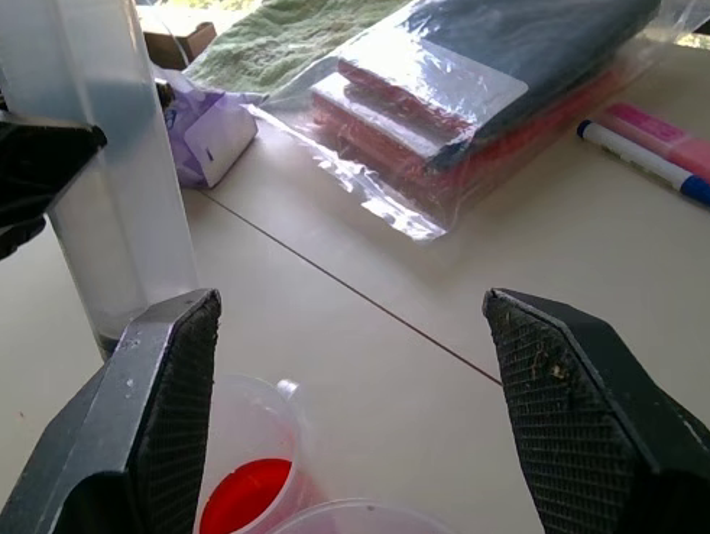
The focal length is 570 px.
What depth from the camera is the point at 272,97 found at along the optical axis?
54.1 centimetres

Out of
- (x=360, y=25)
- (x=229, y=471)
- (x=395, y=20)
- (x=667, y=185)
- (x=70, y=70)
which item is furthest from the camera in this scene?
(x=360, y=25)

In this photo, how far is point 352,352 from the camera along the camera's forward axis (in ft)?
1.19

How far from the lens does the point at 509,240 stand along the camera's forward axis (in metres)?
0.40

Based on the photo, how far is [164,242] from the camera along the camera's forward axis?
16.9 centimetres

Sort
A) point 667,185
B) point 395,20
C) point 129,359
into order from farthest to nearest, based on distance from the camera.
point 395,20
point 667,185
point 129,359

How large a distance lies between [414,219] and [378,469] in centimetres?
17.7

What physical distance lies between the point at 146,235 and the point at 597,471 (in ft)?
0.44

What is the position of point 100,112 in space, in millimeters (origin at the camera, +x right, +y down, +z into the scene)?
(-65, -40, 143)

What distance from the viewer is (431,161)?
422mm

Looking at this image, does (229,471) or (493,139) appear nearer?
(229,471)

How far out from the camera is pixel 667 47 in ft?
1.69

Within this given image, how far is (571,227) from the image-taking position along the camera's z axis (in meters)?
0.40

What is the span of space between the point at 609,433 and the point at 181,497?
0.169ft

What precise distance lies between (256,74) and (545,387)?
2.043 ft

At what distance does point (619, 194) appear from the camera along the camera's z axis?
41.5 centimetres

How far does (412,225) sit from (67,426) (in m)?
0.35

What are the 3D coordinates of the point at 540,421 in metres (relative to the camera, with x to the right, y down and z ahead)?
(0.026, 0.022, 0.083)

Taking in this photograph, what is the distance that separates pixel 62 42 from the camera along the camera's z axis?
13.2cm

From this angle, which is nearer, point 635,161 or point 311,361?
point 311,361

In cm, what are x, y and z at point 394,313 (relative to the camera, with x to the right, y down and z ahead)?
(2.5, 3.0, 37.7)

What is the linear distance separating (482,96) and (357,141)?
10.3 centimetres

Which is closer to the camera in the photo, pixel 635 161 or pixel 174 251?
pixel 174 251
